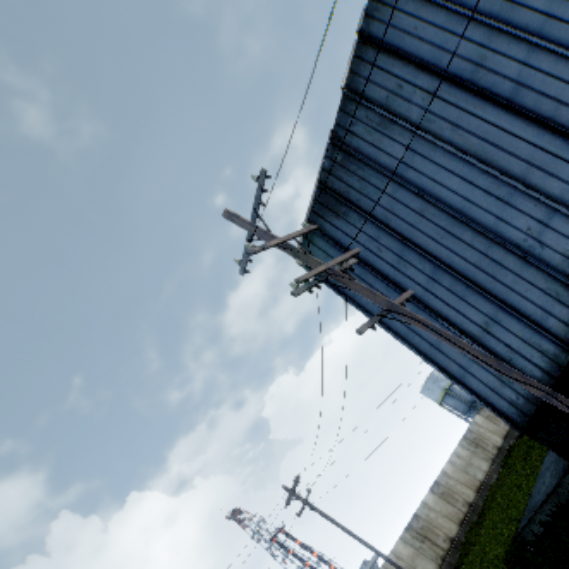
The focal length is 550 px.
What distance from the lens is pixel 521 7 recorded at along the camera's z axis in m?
13.0

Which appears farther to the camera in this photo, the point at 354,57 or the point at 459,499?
the point at 459,499

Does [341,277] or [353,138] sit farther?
[353,138]

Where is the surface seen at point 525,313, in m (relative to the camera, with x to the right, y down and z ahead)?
(6.38, 0.76, 13.88)

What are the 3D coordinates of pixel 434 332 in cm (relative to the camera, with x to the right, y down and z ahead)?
(272, 87, 964)

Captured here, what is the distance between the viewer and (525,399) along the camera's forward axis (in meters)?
14.2

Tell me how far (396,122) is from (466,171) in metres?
2.64

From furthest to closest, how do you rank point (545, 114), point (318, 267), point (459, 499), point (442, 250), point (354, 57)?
point (459, 499) > point (354, 57) > point (442, 250) > point (545, 114) > point (318, 267)

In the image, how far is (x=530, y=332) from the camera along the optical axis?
45.4 feet

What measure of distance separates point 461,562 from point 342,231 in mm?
21647

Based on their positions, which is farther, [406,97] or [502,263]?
[406,97]

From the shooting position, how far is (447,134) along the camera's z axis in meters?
14.8

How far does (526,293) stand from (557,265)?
1073 mm

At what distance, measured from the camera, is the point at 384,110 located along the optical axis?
16172 mm

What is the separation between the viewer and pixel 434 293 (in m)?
15.9

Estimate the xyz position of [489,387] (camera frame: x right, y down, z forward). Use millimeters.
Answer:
(5914, 2950, 14978)

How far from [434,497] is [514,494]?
36.6ft

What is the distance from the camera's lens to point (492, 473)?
37.0 meters

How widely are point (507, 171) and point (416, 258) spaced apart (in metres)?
3.61

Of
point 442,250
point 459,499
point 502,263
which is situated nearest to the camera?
point 502,263

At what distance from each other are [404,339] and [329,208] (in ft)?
16.2

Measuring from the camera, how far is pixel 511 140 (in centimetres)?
1357

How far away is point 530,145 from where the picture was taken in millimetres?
13230
